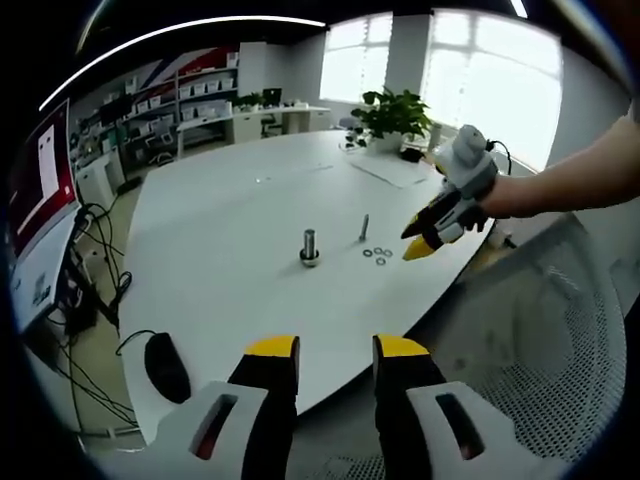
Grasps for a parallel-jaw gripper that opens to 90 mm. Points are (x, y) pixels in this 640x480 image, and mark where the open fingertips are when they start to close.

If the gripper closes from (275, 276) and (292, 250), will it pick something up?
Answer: No

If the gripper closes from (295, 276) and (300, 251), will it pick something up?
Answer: No

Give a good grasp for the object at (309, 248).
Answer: [[296, 238], [322, 256]]

